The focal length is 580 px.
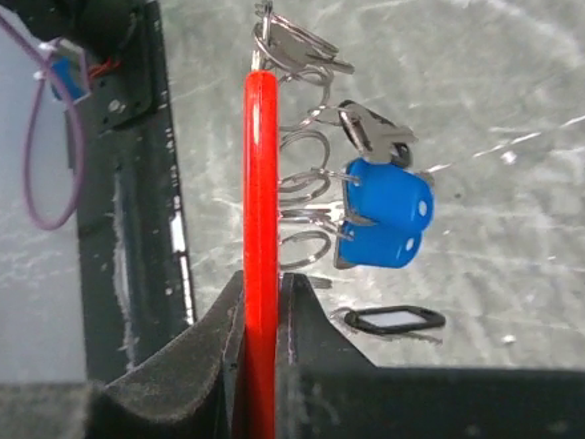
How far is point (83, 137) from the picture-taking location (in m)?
0.56

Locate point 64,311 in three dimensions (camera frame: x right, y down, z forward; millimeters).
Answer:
(-208, 84, 526)

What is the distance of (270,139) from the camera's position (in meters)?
0.11

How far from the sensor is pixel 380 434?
3.1 cm

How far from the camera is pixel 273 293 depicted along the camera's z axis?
0.11m

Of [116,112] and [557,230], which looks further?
[116,112]

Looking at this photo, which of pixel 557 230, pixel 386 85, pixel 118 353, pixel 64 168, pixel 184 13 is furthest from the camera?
pixel 64 168

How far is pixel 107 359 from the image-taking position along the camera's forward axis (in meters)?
0.49

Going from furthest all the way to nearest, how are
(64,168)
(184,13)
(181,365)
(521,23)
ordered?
(64,168) > (184,13) > (521,23) > (181,365)

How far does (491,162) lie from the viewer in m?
0.36

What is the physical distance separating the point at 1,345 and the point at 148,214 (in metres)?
0.21

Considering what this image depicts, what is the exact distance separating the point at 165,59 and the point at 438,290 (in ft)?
1.08

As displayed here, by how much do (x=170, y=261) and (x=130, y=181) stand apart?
0.293 feet

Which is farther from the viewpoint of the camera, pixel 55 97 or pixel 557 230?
pixel 55 97

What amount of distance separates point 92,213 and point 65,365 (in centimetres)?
13.7

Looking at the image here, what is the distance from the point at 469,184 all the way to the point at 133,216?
28.9cm

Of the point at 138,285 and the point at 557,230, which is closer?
the point at 557,230

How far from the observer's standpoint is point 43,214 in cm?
56.7

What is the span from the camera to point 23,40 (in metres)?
0.62

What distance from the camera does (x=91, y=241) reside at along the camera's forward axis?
52.5cm

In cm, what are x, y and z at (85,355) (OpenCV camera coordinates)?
(-18.0, 11.8, 50.2)

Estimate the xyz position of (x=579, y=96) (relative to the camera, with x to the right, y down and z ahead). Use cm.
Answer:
(17.4, -7.5, 34.7)
